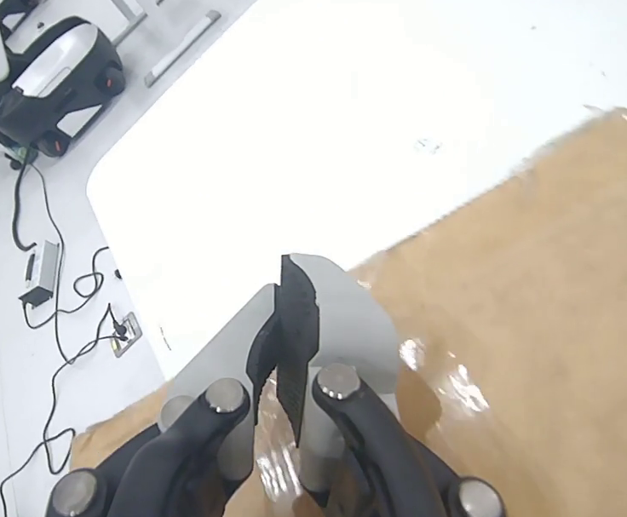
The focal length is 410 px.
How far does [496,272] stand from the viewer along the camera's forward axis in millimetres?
114

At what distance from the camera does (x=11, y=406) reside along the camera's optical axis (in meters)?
1.328

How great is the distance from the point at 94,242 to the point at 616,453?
5.726ft

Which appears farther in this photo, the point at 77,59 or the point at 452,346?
the point at 77,59

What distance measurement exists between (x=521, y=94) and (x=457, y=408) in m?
0.316

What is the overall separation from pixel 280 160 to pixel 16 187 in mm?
2226

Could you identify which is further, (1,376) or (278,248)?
(1,376)

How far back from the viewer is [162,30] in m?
2.158

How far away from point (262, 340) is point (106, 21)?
3.024m

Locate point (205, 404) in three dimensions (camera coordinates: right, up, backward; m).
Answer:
(-0.022, -0.030, -0.079)

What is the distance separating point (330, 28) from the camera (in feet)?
1.605

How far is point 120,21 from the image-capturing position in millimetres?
2354

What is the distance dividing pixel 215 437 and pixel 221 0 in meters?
2.394

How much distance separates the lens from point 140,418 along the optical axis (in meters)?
0.141

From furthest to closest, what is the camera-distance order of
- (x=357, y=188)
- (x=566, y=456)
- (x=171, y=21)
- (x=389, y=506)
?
(x=171, y=21)
(x=357, y=188)
(x=566, y=456)
(x=389, y=506)

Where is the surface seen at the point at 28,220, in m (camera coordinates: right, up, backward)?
(-1.360, 0.182, -1.843)

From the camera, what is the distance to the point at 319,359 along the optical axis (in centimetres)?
9.1

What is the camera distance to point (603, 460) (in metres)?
0.084

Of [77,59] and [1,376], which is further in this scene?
[77,59]

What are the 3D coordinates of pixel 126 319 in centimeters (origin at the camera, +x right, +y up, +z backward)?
(-62.0, -20.2, -128.2)

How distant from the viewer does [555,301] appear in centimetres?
10.4

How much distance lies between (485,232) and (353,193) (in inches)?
9.81

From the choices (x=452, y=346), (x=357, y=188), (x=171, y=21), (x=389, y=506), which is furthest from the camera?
(x=171, y=21)
